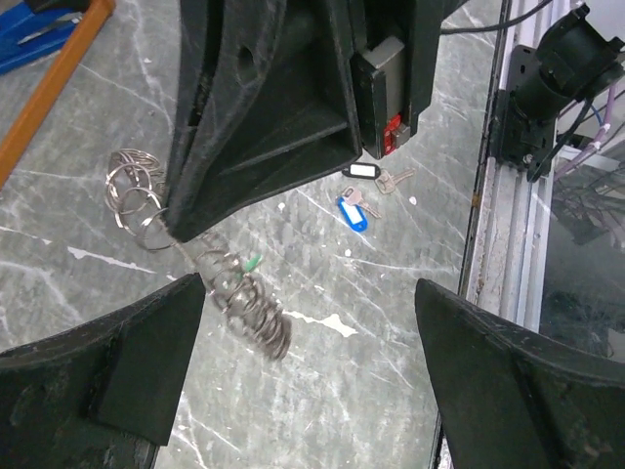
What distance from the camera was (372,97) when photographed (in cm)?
11.5

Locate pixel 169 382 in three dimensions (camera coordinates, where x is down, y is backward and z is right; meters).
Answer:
(0.044, -0.115, -0.043)

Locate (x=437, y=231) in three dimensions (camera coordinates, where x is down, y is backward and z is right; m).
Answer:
(-0.007, -0.460, 0.152)

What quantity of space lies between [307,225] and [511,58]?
0.38 meters

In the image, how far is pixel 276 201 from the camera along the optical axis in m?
0.45

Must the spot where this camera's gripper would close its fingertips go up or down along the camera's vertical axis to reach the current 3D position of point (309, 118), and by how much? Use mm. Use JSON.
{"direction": "up", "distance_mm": 60}

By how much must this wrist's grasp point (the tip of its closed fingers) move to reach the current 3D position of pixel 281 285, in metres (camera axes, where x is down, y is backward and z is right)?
(0.035, -0.274, -0.034)

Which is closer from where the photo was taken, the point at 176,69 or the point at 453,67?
the point at 176,69

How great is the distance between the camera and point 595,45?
14.90 inches

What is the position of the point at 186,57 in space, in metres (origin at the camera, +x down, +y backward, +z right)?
(-0.055, -0.117, -0.039)

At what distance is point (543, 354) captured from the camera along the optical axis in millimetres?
77

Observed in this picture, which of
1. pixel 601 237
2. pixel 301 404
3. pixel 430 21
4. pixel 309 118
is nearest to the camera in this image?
pixel 430 21

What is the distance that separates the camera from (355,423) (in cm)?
38.8

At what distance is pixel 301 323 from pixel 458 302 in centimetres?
31.3

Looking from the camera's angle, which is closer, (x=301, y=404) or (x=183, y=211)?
(x=183, y=211)

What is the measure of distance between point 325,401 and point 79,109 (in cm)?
44.8

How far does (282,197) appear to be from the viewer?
0.45 meters

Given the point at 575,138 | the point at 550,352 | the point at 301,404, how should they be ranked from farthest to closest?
the point at 575,138
the point at 301,404
the point at 550,352

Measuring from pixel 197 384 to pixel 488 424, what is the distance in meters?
0.35

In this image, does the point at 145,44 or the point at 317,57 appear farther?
the point at 145,44

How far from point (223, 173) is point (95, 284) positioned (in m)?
0.35

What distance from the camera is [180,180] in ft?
0.45

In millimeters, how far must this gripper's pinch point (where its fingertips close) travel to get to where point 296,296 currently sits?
276

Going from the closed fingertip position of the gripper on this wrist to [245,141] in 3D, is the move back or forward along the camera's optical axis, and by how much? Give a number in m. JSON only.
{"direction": "back", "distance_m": 0.021}

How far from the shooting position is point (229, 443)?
0.37 metres

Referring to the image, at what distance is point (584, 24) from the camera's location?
0.38 m

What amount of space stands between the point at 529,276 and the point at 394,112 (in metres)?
0.41
